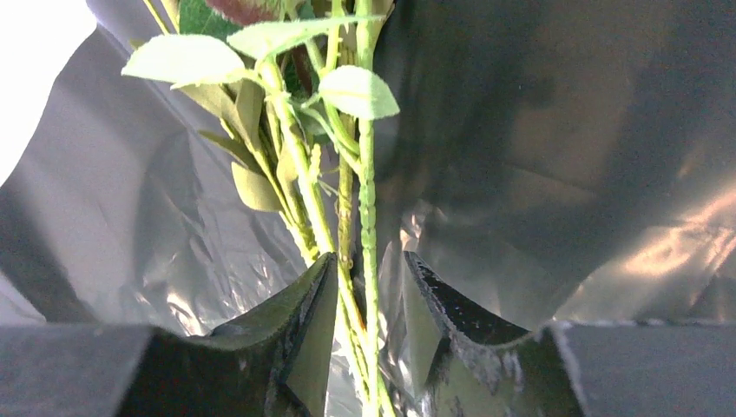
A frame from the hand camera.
Is the surface at column 207, row 107 less than 8.7 cm from the camera? Return a boolean.
false
Checking: how far is the surface at column 646, row 281 from my camera right now (cm)?
12.5
What is the Euclidean distance between the surface at column 320, row 216 and the surface at column 207, row 107 (cm)?
5.6
whats closer to the camera the surface at column 450, row 400 or the surface at column 320, row 216
surface at column 450, row 400
Can you tell me which is farther away, the surface at column 680, row 102 or the surface at column 287, row 76?
surface at column 287, row 76
Tell me the distance from the camera to the surface at column 705, row 113. Use cm.
10.3
Next, the distance between the surface at column 705, row 113 and the surface at column 287, row 76. Use cm.
12.6
